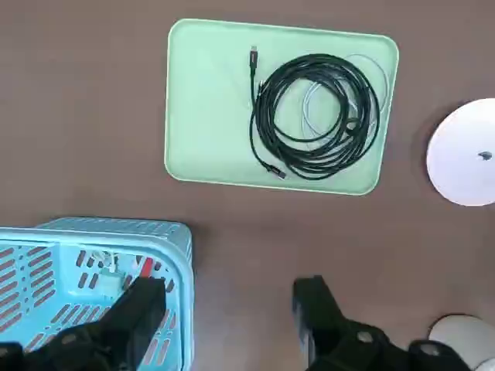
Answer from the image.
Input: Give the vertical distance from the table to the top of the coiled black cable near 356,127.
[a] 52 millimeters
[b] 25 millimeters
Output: b
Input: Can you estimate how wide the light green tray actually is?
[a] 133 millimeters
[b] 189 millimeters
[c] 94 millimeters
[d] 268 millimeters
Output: d
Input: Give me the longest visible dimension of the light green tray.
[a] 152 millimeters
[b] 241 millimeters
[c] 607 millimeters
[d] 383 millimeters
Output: d
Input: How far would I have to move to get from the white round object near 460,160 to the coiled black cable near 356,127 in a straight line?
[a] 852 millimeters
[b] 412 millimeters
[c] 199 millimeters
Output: c
